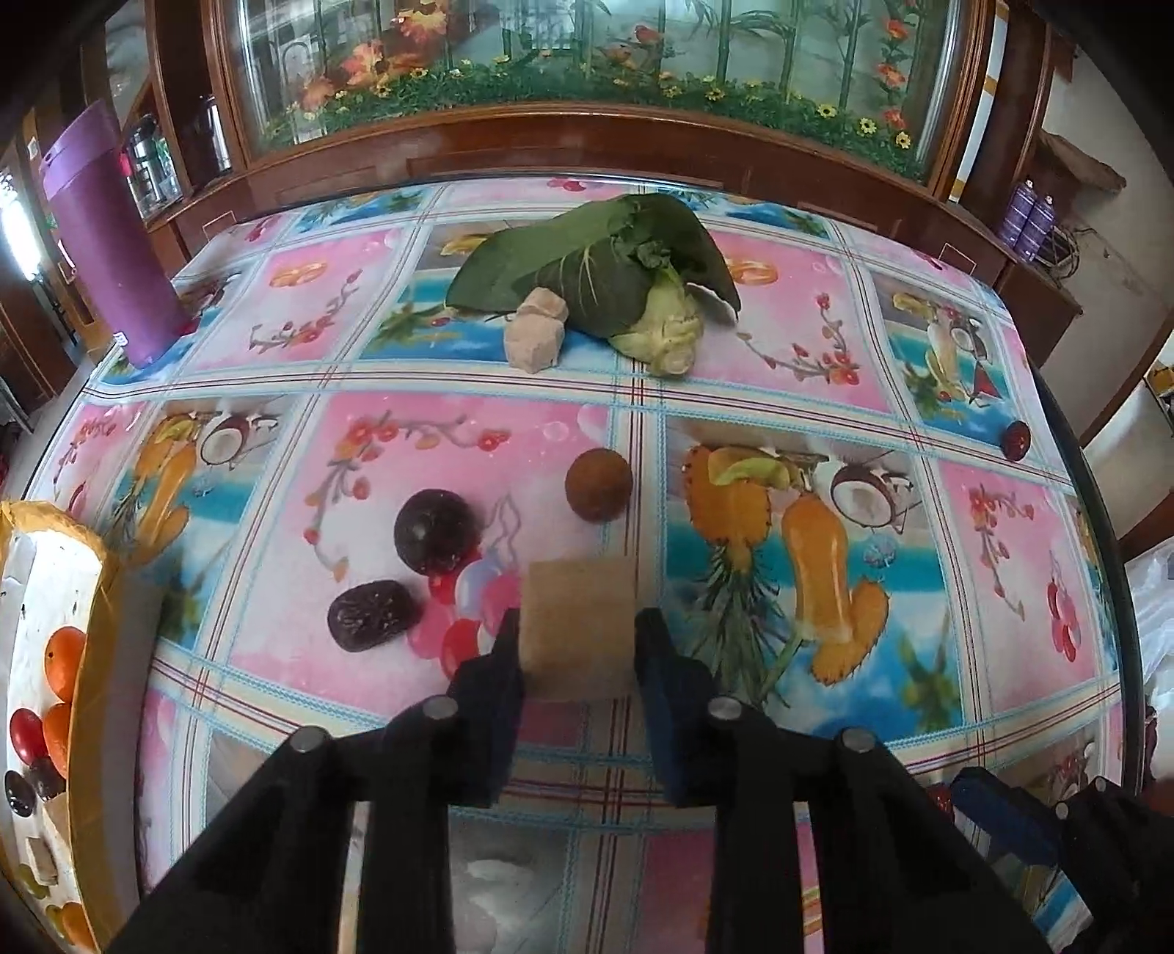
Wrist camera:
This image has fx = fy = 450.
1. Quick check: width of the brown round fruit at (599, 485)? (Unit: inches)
Approximately 0.8 inches.
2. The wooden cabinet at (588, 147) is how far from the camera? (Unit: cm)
Approximately 74.5 centimeters.
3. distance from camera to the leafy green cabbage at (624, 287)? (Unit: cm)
Approximately 15.9 centimeters.
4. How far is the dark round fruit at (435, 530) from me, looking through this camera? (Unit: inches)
Approximately 4.9 inches.
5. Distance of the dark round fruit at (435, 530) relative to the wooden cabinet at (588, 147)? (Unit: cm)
Approximately 99.6 centimeters.
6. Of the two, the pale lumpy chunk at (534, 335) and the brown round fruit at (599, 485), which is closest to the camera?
The brown round fruit.
